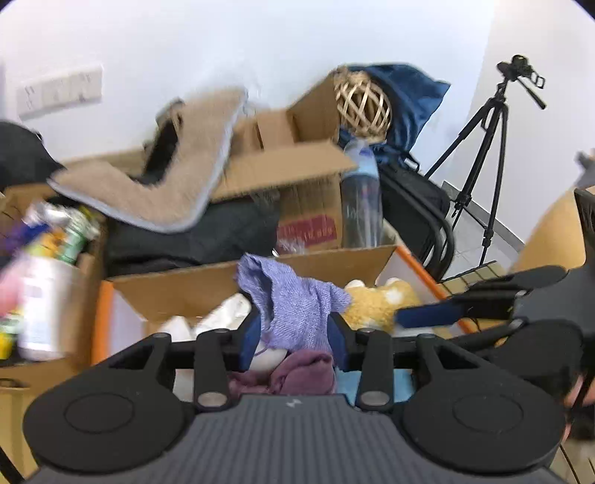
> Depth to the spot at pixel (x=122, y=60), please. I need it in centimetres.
Somewhere near 44.0 centimetres.
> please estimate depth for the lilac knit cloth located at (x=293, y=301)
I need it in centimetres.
The camera is 24.0 centimetres from the lilac knit cloth located at (x=293, y=301).
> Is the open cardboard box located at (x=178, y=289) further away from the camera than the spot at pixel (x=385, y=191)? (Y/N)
N
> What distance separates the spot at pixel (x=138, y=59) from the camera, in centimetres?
That's 45.9 centimetres.
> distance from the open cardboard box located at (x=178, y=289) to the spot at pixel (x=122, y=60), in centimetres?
approx 60.0 centimetres
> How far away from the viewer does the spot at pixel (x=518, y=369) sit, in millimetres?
Its depth is about 76 millimetres.
